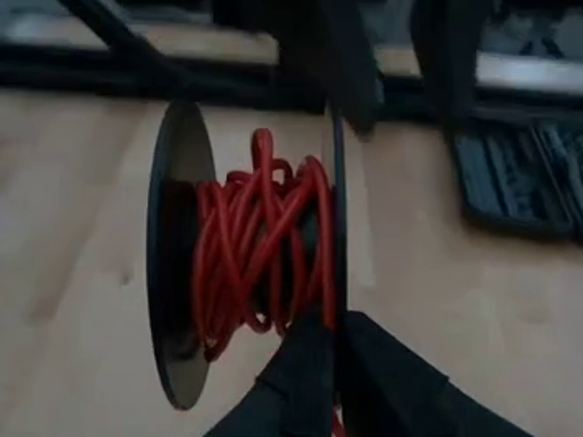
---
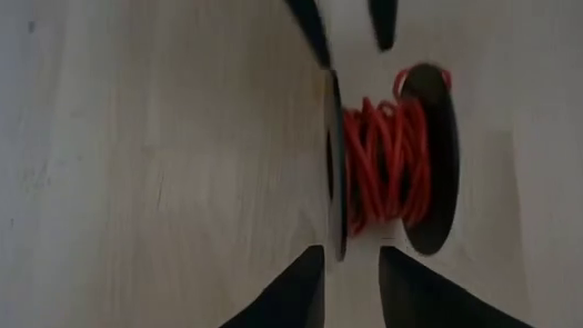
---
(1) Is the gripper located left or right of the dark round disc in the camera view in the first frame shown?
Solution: Right
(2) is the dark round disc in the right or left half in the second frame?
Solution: Right
